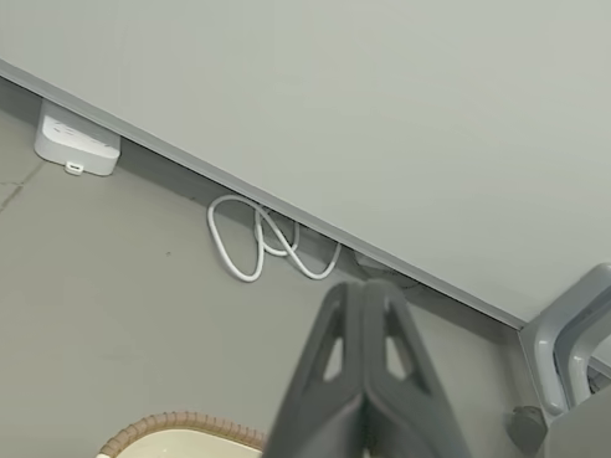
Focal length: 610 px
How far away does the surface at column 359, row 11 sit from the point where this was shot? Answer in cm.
66.0
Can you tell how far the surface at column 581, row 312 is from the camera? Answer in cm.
91.2
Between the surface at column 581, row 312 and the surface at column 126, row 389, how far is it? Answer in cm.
68.3
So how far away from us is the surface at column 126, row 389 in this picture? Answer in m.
0.617
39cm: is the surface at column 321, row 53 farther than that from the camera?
yes
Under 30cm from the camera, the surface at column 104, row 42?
no
